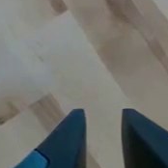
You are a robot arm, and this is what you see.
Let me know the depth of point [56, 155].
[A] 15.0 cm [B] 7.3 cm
B

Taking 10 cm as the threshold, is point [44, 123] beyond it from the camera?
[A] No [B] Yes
B

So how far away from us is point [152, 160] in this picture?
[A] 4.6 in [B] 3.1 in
B

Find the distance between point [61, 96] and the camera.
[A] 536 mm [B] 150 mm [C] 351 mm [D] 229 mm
D

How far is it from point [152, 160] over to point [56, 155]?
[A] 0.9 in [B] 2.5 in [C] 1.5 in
A

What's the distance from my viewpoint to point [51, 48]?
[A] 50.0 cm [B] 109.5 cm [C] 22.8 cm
C

